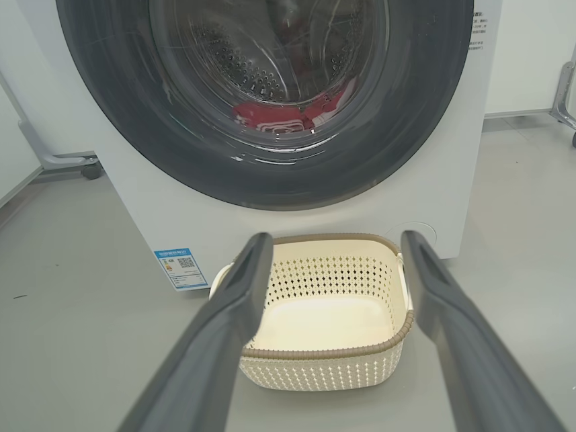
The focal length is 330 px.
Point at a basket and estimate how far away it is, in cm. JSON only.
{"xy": [305, 360], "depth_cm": 39.7}
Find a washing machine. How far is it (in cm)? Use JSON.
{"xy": [272, 70], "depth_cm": 50.5}
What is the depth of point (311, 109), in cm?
52.4
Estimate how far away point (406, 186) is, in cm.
55.6
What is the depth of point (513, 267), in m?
0.682
